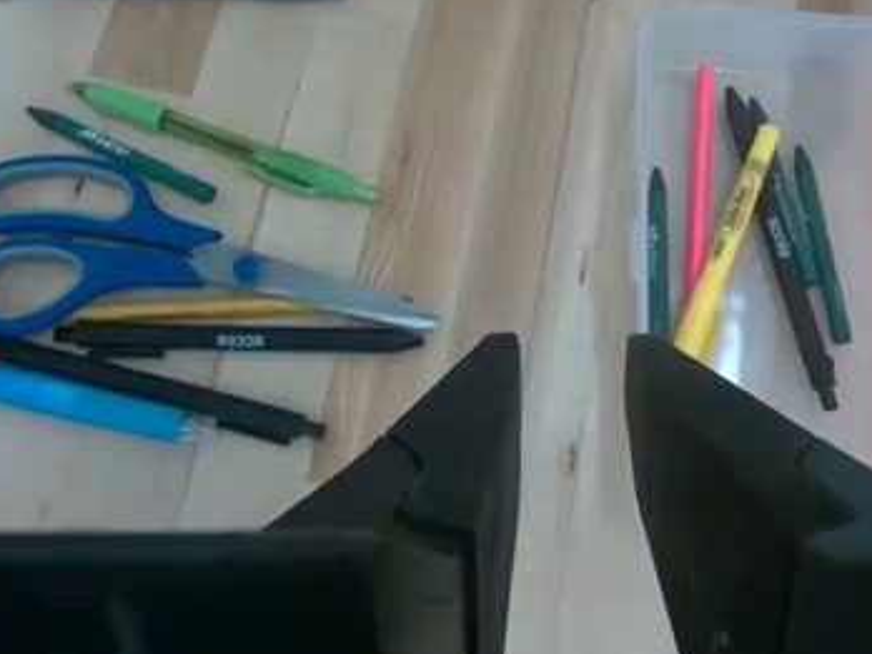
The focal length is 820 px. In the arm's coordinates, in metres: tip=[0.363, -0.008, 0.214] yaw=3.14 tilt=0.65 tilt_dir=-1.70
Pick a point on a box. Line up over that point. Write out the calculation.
Box: at (793, 246)
Going straight down, the gripper lands at: (468, 431)
Offset right in the image ≈ 0.137 m
Offset up in the image ≈ 0.076 m
Image right, in the arm's axes = (cos(yaw), sin(yaw)) = (cos(3.14), sin(3.14)) = (-1.000, 0.002)
Image up, in the arm's axes = (-sin(yaw), cos(yaw)) = (-0.002, -1.000)
Move = offset right × image right + offset up × image up = 0.137 × (-1.000, 0.002) + 0.076 × (-0.002, -1.000) = (-0.137, -0.076) m
New position = tip + move = (0.363, -0.008) + (-0.137, -0.076) = (0.226, -0.084) m
Distance to move = √((-0.137)² + (-0.076)²) = 0.157 m
Lined up before the move (within 0.02 m)? 0.157 ≥ 0.02, so no
